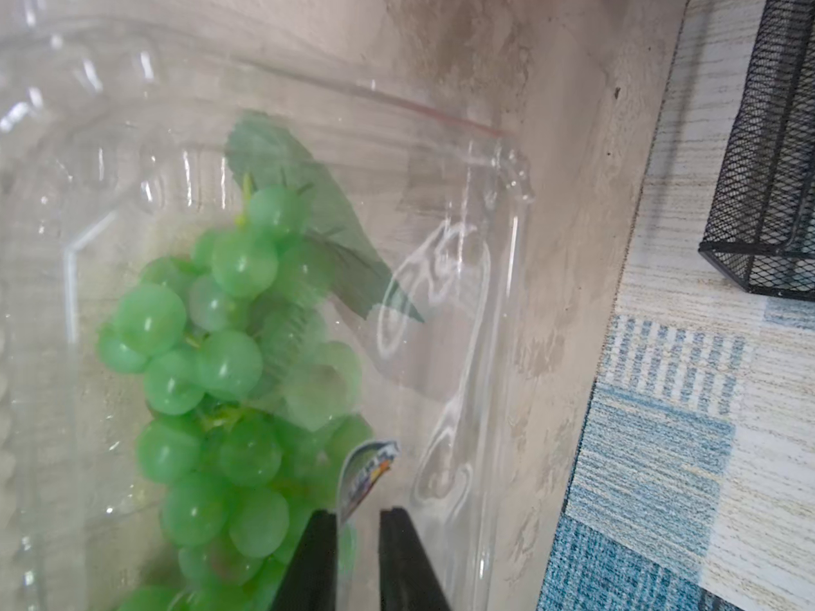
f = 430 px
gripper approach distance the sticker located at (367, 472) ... 17 mm
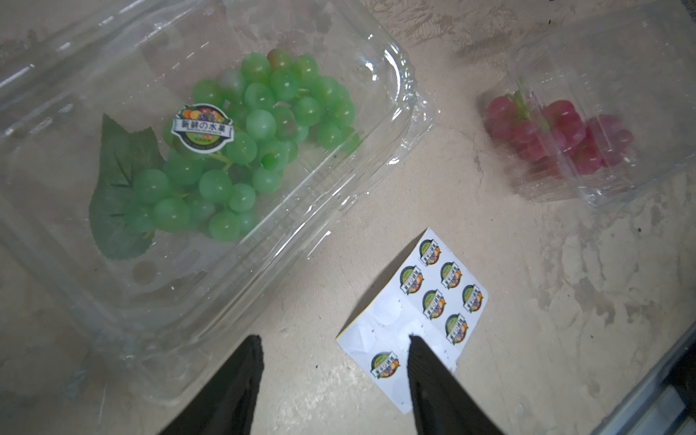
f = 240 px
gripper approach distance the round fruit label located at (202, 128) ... 48 mm
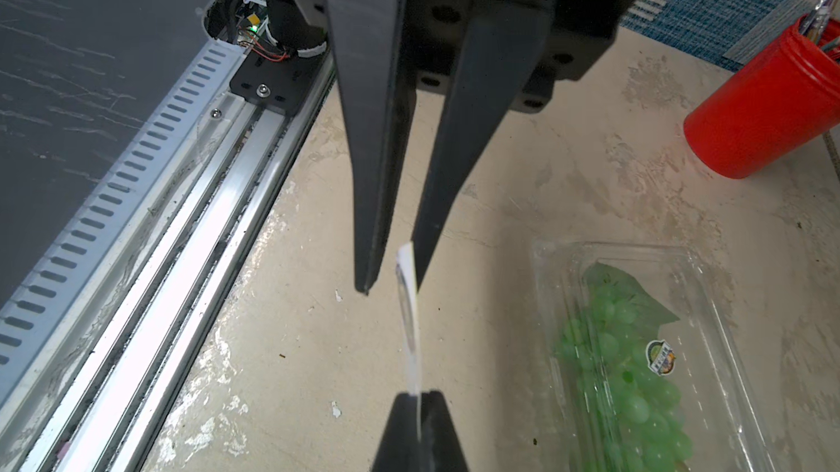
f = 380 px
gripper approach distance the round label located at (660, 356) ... 132 mm
